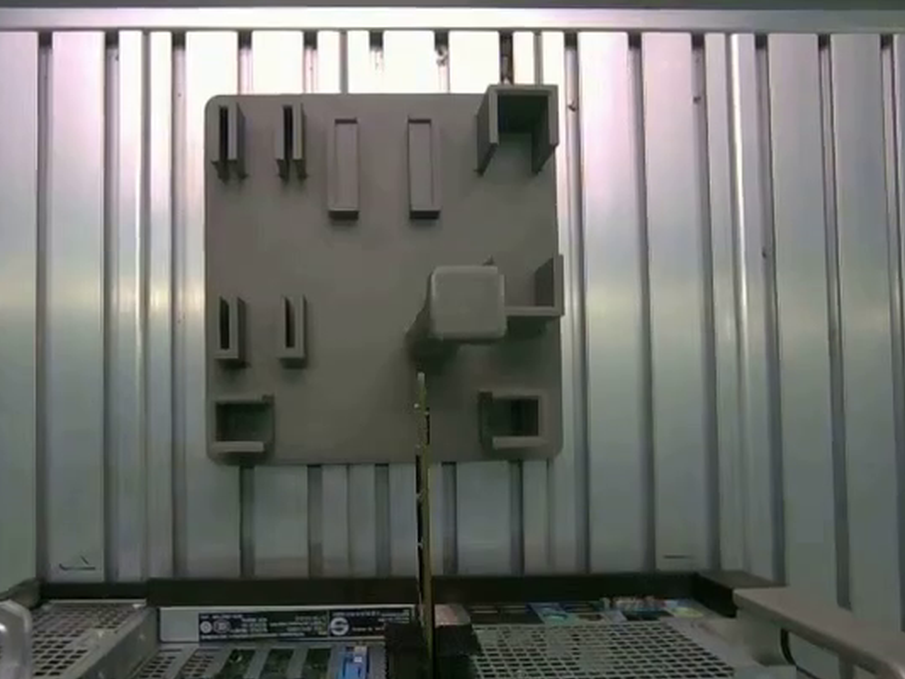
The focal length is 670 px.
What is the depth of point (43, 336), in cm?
39.7
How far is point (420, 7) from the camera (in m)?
0.409
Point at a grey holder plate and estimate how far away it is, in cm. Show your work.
Position in the image: (364, 213)
Edges: (381, 96), (387, 462)
Size in the image = sqrt((387 - 381)**2 + (462 - 96)**2) = 366 px
True size ~ 21.6 cm
Distance from the camera = focal length * true size / size in the image = 670 * 21.6 / 366 = 39.5 cm
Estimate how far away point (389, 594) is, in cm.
37.7
